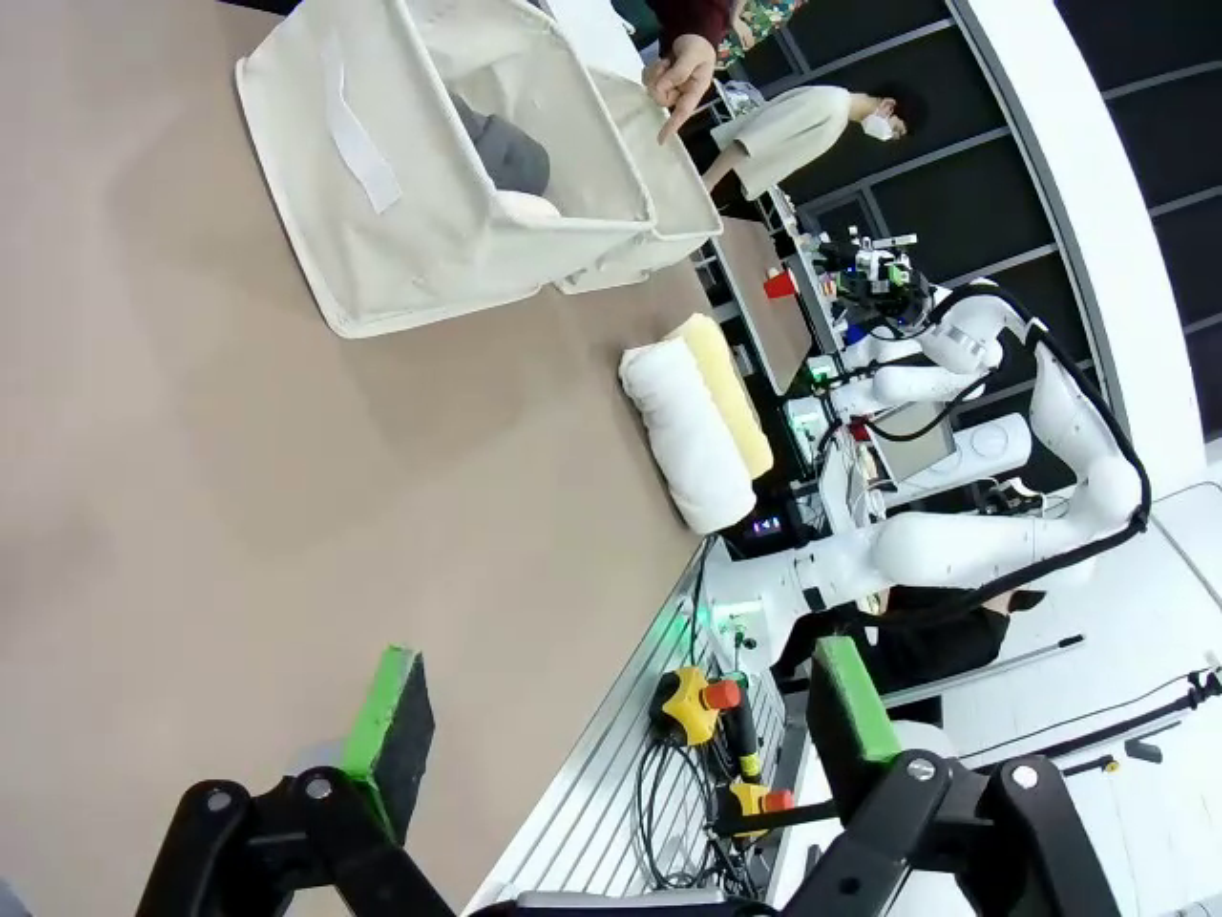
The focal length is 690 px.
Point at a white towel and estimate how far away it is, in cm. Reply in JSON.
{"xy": [694, 447], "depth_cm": 71.4}
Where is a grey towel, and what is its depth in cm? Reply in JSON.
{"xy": [516, 161], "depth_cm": 52.4}
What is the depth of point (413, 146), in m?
0.331
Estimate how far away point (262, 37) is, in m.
0.388
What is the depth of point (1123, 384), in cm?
348.9
